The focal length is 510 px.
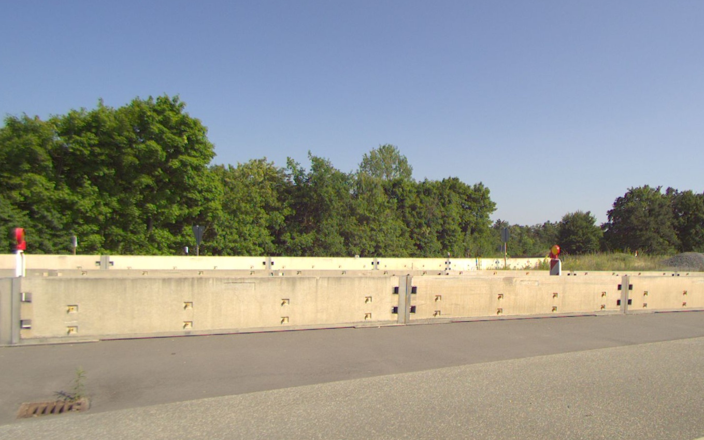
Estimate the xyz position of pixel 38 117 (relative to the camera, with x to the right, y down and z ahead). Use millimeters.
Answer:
(-15745, -4927, 27049)

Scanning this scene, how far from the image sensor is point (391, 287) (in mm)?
9228

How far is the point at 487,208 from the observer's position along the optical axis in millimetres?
75709

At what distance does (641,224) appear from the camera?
7392 centimetres

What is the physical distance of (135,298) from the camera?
24.6 feet

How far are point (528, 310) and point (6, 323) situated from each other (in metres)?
8.96

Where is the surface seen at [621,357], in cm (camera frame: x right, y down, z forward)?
(367, 179, 664)

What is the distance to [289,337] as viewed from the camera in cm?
766

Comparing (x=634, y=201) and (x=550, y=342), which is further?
(x=634, y=201)

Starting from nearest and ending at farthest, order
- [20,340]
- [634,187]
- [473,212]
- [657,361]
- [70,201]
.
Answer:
[657,361] < [20,340] < [70,201] < [473,212] < [634,187]

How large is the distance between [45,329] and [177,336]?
1666 mm

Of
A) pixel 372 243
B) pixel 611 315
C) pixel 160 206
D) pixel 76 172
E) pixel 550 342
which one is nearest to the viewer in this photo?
pixel 550 342

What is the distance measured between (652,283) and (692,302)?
5.59 ft

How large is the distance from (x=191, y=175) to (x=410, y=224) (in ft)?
78.2

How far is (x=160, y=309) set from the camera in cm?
763

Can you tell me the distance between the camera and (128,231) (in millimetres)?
28035

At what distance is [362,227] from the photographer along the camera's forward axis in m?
39.0

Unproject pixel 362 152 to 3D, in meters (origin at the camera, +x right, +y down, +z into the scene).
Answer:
(1.18, -7.02, 56.07)

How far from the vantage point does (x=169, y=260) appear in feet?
59.5

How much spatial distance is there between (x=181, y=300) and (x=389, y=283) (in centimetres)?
356

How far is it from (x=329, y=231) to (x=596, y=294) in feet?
84.2

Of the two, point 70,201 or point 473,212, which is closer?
point 70,201

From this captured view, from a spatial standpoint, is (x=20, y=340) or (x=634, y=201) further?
(x=634, y=201)
